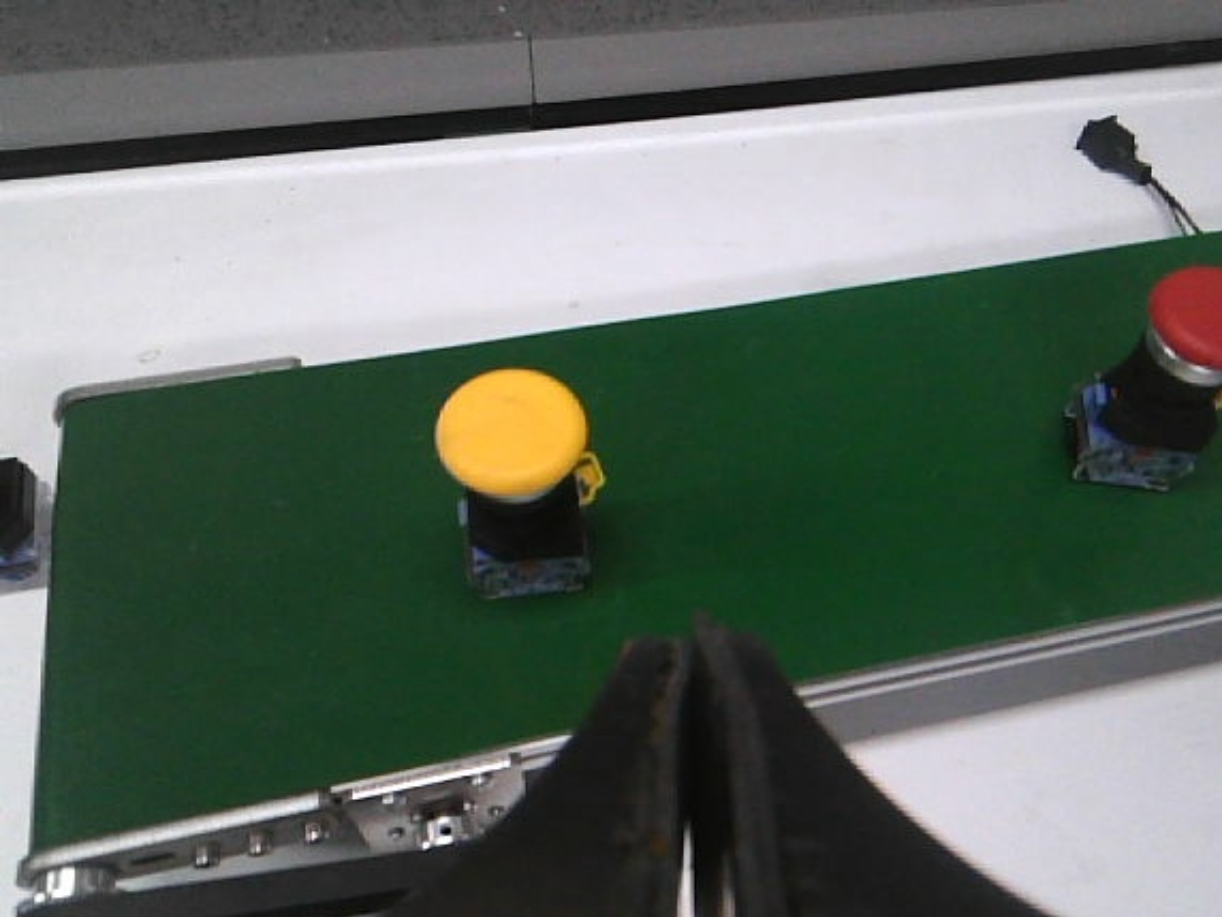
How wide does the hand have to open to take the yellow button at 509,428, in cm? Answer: Probably around 3.8 centimeters.
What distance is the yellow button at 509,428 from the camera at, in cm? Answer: Depth: 27.0 centimeters.
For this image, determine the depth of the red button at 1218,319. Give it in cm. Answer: I'd estimate 30.7 centimeters.
